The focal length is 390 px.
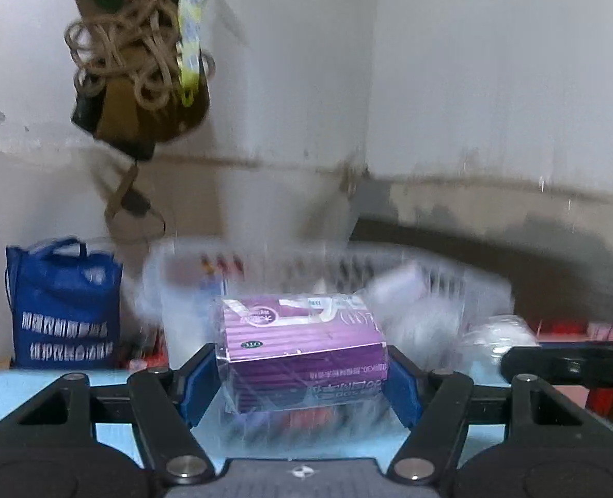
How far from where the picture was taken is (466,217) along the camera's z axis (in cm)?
113.6

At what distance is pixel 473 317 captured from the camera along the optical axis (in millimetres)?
269

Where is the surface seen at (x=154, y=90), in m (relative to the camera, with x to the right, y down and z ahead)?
(-0.273, -0.290, 0.619)

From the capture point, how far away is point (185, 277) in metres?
0.360

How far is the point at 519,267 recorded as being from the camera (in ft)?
3.165

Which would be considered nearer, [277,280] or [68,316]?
[277,280]

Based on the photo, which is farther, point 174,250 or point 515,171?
point 515,171

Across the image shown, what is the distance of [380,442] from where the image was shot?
0.273 metres

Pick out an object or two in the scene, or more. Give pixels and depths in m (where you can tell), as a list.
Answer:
- purple box (300, 348): 0.134 m
- ball (501, 337)
- blue shopping bag (61, 301): 0.652 m
- clear plastic basket (444, 280)

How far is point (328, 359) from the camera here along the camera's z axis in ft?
0.438

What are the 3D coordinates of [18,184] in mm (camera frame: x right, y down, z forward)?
(-627, -149, 662)

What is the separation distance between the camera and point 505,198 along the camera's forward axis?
103.9 cm

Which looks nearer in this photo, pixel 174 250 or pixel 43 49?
pixel 174 250

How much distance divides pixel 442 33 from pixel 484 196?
1.987ft

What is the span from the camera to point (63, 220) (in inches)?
29.70

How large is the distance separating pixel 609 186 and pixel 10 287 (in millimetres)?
1483

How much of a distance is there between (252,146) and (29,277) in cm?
70.6

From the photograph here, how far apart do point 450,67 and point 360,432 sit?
1236mm
